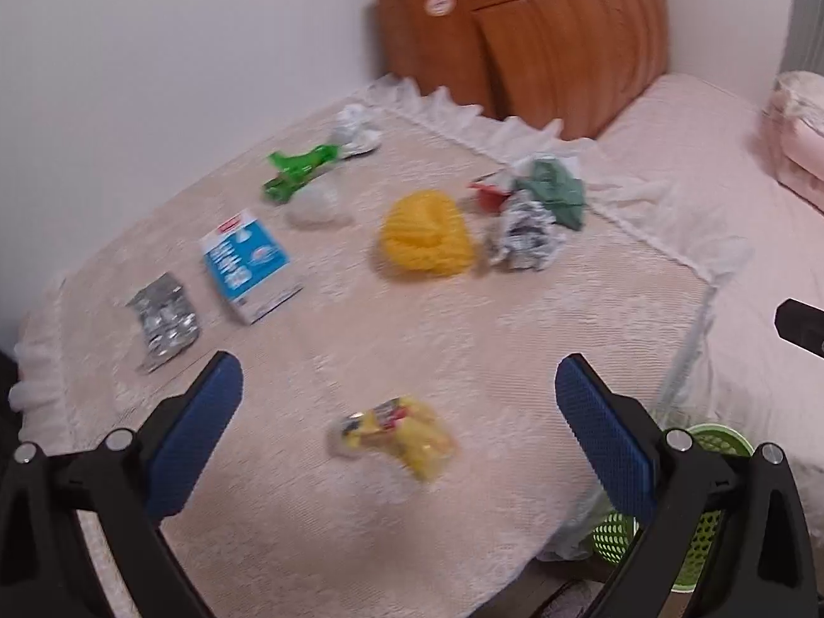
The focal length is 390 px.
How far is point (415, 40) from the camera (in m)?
0.52
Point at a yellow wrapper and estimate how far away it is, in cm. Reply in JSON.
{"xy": [398, 433], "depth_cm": 21.6}
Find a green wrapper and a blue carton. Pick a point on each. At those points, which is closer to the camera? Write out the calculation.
Green wrapper: at (301, 169), depth ~ 43.5 cm
Blue carton: at (247, 263), depth ~ 32.8 cm
Comparison: 32.8 < 43.5
Closer: blue carton
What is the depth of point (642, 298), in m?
0.28
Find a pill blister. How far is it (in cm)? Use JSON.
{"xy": [162, 317], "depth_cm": 34.1}
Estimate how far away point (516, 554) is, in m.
0.18
